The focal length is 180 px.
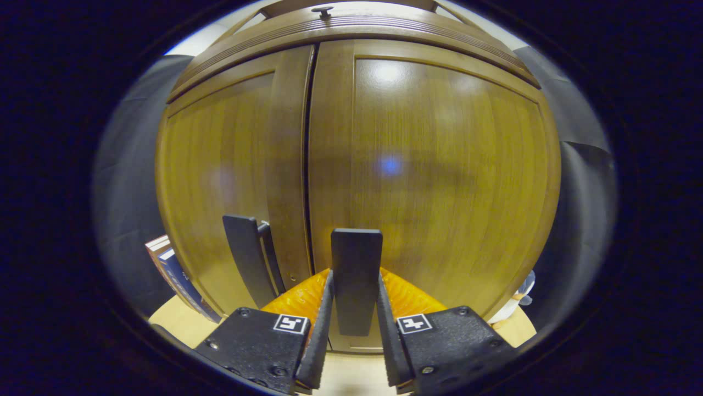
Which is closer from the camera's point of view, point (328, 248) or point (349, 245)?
point (349, 245)

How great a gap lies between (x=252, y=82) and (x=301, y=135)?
10.1 cm

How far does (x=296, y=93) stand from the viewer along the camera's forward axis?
0.387ft

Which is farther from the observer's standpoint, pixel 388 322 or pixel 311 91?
pixel 311 91

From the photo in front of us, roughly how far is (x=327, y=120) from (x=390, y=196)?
3.25 inches

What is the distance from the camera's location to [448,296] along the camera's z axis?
15.8 cm

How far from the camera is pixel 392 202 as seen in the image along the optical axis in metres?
0.134

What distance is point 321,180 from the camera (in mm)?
135

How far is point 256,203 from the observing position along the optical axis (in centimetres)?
15.0

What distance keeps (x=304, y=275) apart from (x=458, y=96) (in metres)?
0.242

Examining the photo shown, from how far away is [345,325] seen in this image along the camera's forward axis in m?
0.139

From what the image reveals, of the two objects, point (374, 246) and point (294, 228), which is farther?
point (294, 228)

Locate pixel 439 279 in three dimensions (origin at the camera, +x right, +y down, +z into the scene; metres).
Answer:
(0.091, 0.092, 0.153)

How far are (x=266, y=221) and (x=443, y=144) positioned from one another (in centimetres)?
17.3

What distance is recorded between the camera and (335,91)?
114mm

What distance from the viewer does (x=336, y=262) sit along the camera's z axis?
0.119 metres

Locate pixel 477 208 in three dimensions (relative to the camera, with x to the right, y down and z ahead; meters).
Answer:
(0.112, 0.007, 0.130)

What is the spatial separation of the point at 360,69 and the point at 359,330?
281 mm

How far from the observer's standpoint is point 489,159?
0.387 feet

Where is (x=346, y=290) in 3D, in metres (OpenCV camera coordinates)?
(-0.004, 0.077, 0.122)

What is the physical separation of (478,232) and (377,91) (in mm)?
167
